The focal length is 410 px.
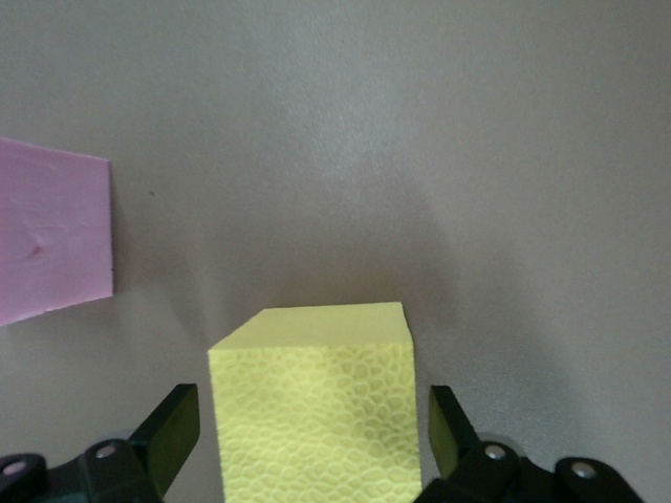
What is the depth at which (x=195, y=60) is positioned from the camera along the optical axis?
178 millimetres

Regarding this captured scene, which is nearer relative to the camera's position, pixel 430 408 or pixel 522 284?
pixel 430 408

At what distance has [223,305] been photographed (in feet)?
0.61

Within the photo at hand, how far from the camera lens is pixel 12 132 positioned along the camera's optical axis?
0.617ft

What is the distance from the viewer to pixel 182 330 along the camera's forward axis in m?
0.19

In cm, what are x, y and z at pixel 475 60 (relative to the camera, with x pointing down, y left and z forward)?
(-8.1, -5.6, 16.6)

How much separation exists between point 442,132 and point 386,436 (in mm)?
120

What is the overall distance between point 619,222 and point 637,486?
114 millimetres

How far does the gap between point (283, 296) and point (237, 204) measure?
0.05 metres

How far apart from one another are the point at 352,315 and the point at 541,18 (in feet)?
0.47

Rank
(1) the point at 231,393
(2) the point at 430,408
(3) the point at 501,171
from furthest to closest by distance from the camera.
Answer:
(3) the point at 501,171
(2) the point at 430,408
(1) the point at 231,393

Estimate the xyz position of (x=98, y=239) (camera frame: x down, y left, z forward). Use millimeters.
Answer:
(-7, 105, 176)

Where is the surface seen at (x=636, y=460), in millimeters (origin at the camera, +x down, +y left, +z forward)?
(88, -127, 173)

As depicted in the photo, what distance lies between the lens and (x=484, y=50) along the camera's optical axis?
0.17 metres

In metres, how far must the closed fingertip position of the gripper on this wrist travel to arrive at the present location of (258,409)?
0.05

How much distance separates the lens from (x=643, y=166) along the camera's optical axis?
16.3cm

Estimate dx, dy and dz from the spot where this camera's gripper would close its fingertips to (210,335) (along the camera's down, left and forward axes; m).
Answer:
(-0.025, 0.049, 0.023)

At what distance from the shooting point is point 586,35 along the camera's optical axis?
0.530ft

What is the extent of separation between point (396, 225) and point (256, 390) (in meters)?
0.09

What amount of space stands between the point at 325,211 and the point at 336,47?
6.9cm

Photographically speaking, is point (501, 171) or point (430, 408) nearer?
point (430, 408)

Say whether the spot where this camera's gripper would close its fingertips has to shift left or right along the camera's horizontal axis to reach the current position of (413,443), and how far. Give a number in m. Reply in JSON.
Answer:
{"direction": "right", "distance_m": 0.032}

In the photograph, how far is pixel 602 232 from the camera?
0.547 ft

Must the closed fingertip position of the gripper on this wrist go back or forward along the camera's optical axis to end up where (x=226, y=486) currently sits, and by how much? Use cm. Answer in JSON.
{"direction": "back", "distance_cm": 3.9}

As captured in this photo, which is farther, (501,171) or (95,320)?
(95,320)

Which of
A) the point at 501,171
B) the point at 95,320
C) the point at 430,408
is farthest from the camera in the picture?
the point at 95,320

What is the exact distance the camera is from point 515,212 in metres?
0.17
